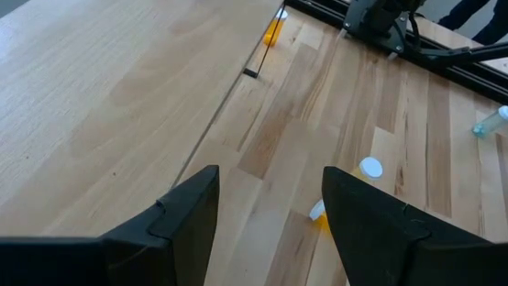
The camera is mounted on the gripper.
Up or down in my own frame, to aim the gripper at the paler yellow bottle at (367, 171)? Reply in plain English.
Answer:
For pointing at the paler yellow bottle at (367, 171), the required vertical shift in the end effector's frame is down.
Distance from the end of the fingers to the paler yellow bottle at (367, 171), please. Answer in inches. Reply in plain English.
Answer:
The Euclidean distance from the gripper fingertips to the paler yellow bottle at (367, 171) is 10.8 inches.
